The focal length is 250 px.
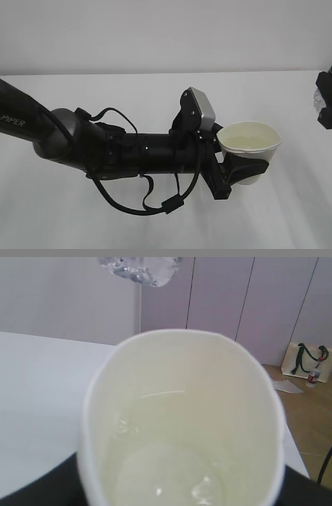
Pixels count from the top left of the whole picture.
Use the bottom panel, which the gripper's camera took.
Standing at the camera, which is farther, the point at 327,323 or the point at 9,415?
the point at 327,323

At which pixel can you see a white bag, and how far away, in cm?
(306, 363), 206.4 cm

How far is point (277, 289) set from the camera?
73.32 inches

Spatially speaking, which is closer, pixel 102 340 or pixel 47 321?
pixel 47 321

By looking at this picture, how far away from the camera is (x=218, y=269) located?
1.789m

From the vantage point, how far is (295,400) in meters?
1.801

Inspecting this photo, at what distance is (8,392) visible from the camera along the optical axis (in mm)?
337

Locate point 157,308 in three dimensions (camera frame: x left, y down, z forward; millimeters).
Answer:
(61, -482, 1909)

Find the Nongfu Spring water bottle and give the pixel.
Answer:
[140,268]

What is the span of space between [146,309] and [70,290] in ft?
3.582

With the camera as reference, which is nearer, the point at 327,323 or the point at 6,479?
the point at 6,479

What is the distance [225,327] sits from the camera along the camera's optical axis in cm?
197.7

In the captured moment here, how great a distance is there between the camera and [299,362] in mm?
2060

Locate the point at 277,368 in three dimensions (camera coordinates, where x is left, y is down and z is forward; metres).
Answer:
(-0.958, -0.041, 2.203)

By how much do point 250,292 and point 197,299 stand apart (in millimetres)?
392

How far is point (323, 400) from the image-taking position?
1.820m

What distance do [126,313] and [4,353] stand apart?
3.735 feet

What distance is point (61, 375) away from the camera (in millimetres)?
385

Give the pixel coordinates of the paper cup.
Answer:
(182, 413)

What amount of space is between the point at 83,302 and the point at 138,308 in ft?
2.826
